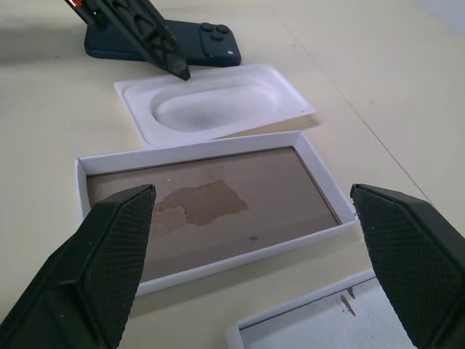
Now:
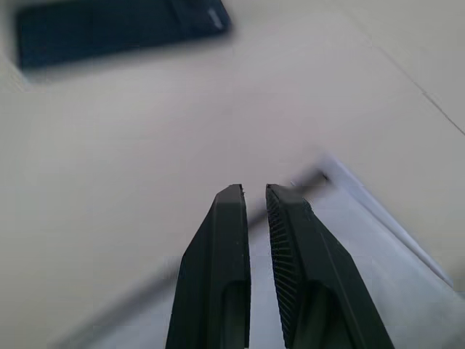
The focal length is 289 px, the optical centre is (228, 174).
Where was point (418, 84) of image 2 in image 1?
[365, 124]
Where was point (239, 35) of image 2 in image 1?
[241, 68]
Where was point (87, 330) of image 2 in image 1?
[85, 214]
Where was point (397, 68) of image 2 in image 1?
[352, 111]
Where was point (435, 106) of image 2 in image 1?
[375, 139]
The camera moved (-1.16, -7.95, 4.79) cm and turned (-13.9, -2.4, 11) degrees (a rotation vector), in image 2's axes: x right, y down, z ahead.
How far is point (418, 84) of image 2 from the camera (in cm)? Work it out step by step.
Same point in image 1: (365, 124)
Lens distortion: small
With the camera's turn undone = (365, 124) rotated by (13.9, 2.4, -11) degrees = (373, 15)
Parallax in y = 15 - 84 = -69 px
Pixels from centre = 15 - 174 = -159 px
Depth = (focal length * move down - pixels from centre * move ahead) / parallax = (289 * (-7.95) - (-159) * 4.79) / (-69) = (-2297.55 - (-761.61)) / (-69) = -1535.94 / (-69) = 22.3 cm
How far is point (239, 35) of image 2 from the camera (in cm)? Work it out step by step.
Same point in image 1: (241, 68)
Lens distortion: small
With the camera's turn undone = (241, 68) rotated by (13.9, 2.4, -11) degrees = (225, -23)
Parallax in y = -23 - 35 = -58 px
Pixels from centre = -23 - 174 = -197 px
Depth = (focal length * move down - pixels from centre * move ahead) / parallax = (289 * (-7.95) - (-197) * 4.79) / (-58) = (-2297.55 - (-943.63)) / (-58) = -1353.92 / (-58) = 23.3 cm
